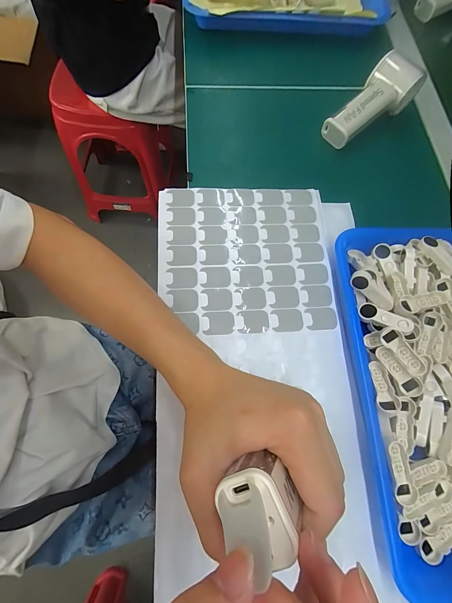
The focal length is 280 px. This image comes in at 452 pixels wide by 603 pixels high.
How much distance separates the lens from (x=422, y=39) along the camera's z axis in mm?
557

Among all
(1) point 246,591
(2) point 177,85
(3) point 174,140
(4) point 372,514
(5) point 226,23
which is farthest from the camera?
(3) point 174,140

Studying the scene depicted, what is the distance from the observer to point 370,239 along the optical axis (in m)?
0.328

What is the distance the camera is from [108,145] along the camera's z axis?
127.0 cm

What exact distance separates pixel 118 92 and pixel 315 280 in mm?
711

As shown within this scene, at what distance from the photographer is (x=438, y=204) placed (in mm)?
587

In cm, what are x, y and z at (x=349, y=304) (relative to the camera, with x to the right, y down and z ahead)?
(13.4, 0.3, 30.9)

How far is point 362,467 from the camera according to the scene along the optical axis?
0.261 m

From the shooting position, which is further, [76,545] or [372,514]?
[76,545]

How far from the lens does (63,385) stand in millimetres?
369

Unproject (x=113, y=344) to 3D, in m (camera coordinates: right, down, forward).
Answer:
(-0.176, 0.068, 0.446)

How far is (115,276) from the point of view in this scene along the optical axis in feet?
0.768

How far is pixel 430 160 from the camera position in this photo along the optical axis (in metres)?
0.520

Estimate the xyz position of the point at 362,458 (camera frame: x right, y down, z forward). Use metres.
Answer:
(0.126, 0.145, 0.262)

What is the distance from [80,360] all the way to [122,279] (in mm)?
233

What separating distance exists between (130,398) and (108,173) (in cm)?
111.8

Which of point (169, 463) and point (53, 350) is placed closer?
point (169, 463)

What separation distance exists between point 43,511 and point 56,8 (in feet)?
3.094

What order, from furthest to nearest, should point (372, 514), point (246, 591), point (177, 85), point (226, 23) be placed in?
1. point (177, 85)
2. point (226, 23)
3. point (372, 514)
4. point (246, 591)

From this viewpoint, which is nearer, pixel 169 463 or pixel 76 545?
pixel 169 463

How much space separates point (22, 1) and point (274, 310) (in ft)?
5.072

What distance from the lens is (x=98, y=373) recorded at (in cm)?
39.7

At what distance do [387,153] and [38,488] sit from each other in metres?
0.715
